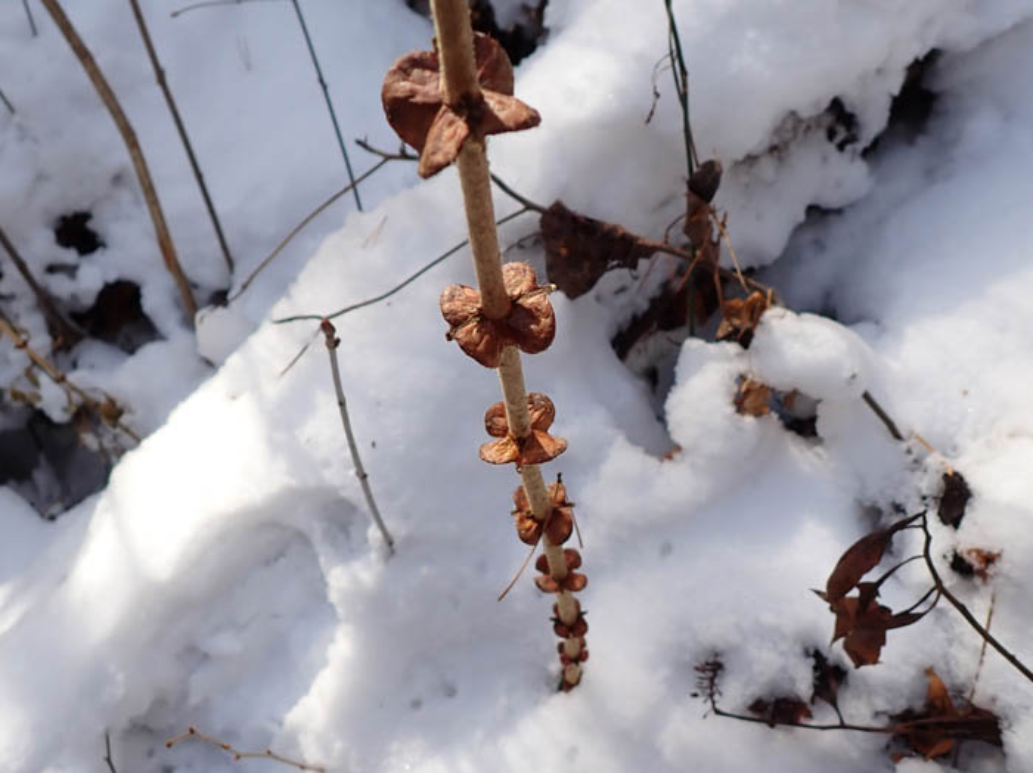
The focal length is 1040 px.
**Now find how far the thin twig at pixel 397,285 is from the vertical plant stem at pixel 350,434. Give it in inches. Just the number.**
4.1

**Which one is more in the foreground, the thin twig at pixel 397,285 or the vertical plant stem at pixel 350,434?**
vertical plant stem

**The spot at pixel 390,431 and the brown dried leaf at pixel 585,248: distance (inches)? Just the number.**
4.8

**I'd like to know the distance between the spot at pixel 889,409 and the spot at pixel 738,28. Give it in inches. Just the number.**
7.6

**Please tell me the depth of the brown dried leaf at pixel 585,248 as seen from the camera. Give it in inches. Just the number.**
18.9

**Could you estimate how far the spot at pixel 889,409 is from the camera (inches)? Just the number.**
18.5

